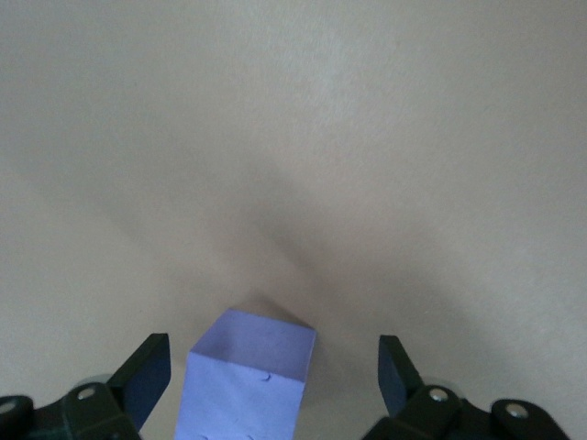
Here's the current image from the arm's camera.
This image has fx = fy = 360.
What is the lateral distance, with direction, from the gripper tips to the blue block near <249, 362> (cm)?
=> It's 1.3 centimetres left.
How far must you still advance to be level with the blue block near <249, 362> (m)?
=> 0.013 metres or so.
